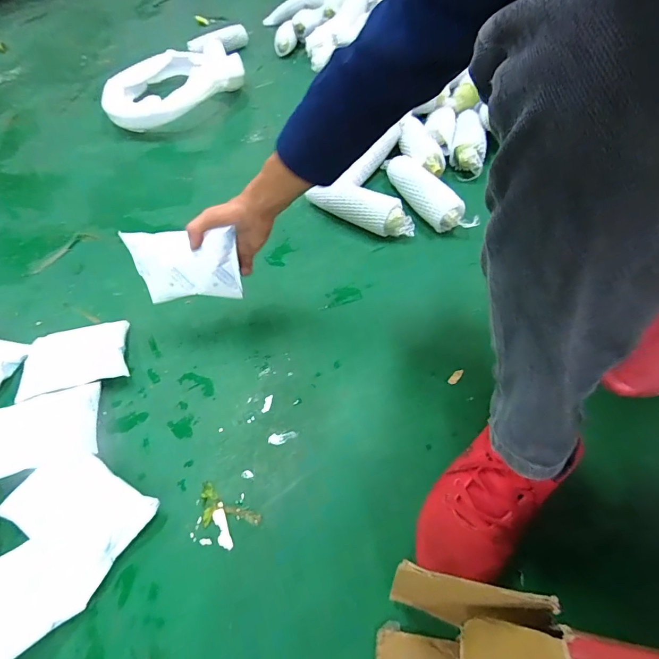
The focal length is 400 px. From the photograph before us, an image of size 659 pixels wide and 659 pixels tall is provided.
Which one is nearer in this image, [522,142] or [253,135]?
[522,142]

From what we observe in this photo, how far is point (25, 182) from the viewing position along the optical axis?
1.05m

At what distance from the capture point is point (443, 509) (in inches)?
17.62

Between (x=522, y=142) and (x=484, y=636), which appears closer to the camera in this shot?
(x=522, y=142)

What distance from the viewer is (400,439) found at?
1.789ft

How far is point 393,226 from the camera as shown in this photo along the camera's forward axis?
75.5 centimetres

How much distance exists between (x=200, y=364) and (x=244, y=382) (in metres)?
0.08

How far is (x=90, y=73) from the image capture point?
58.55 inches

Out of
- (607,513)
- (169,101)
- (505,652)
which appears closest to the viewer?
(505,652)

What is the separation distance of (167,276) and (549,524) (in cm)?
58.9

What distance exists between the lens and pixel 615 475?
1.631 ft

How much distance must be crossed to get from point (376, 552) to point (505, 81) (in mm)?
465

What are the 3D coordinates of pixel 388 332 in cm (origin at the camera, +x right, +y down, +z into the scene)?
(9.7, 0.6, 65.3)

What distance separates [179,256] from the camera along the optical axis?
1.854 feet

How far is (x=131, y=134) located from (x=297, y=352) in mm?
920

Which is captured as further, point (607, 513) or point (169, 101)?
point (169, 101)

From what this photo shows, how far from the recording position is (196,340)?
67.0 centimetres

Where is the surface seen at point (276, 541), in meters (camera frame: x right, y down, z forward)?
(-0.064, 0.254, 0.476)

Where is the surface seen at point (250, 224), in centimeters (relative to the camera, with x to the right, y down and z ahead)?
(-11.2, -15.0, 56.5)

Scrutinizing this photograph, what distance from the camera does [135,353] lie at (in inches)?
26.16

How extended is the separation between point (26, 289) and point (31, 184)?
440mm

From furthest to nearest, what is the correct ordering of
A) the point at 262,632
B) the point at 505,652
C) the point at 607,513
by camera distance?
the point at 607,513
the point at 262,632
the point at 505,652

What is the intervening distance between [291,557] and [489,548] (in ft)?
0.72
